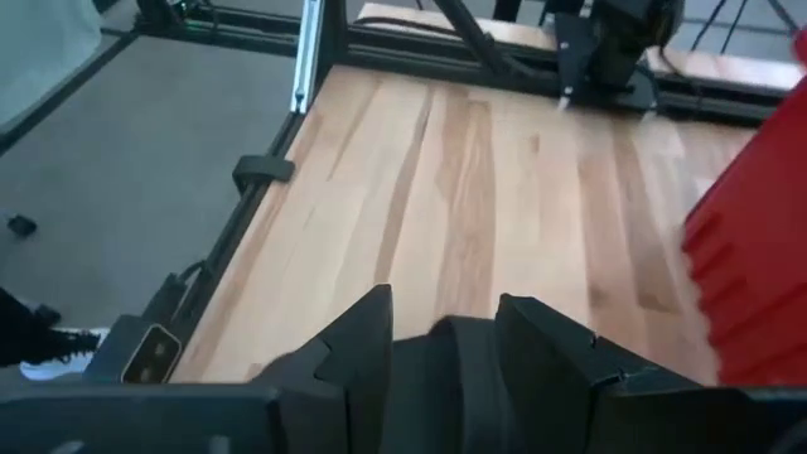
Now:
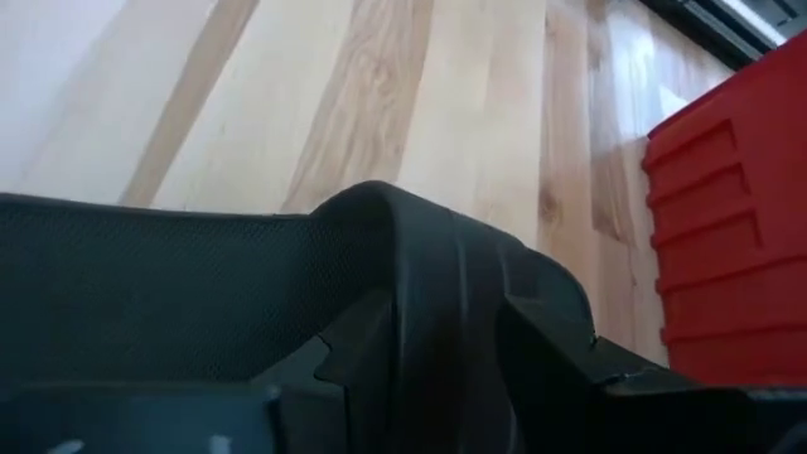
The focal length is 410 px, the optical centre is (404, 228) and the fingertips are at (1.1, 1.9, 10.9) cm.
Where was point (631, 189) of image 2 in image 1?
[673, 270]
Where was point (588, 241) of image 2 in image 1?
[634, 317]
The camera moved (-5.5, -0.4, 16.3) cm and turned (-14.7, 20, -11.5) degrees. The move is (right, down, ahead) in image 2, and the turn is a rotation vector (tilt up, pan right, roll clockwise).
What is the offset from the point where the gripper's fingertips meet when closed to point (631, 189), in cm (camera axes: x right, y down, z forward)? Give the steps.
Same point in image 1: (673, 270)
Lens distortion: small
Corrected for the turn = (673, 270) rotated by (14.7, -20, 11.5) degrees = (499, 198)
Parallax in x = 499 - 631 = -132 px
Pixels from centre = 499 - 404 = 95 px
Depth = (focal length * move right - pixels from centre * move ahead) / parallax = (410 * (-5.5) - 95 * 16.3) / (-132) = (-2255 - 1548.5) / (-132) = -3803.5 / (-132) = 28.8 cm
Right of the camera = (x - centre x) * depth / focal length = (631 - 404) * 28.8 / 410 = 15.9 cm
Down from the camera = (y - centre y) * depth / focal length = (189 - 228) * 28.8 / 410 = -2.7 cm
Offset = (right, down, depth) - fingertips = (15.9, -2.7, 28.8) - (1.1, 1.9, 10.9) = (14.8, -4.6, 17.9) cm
Between the fingers? no
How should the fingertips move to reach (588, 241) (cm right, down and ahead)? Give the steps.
Same point in image 1: (634, 317)
Lens distortion: small
Corrected for the turn = (634, 317) rotated by (14.7, -20, 11.5) degrees = (459, 231)
Parallax in x = 459 - 588 = -129 px
Pixels from centre = 459 - 404 = 55 px
Depth = (focal length * move right - pixels from centre * move ahead) / parallax = (410 * (-5.5) - 55 * 16.3) / (-129) = (-2255 - 896.5) / (-129) = -3151.5 / (-129) = 24.4 cm
Right of the camera = (x - centre x) * depth / focal length = (588 - 404) * 24.4 / 410 = 11.0 cm
Down from the camera = (y - centre y) * depth / focal length = (241 - 228) * 24.4 / 410 = 0.8 cm
Offset = (right, down, depth) - fingertips = (11.0, 0.8, 24.4) - (1.1, 1.9, 10.9) = (9.9, -1.1, 13.5) cm
Between the fingers? no
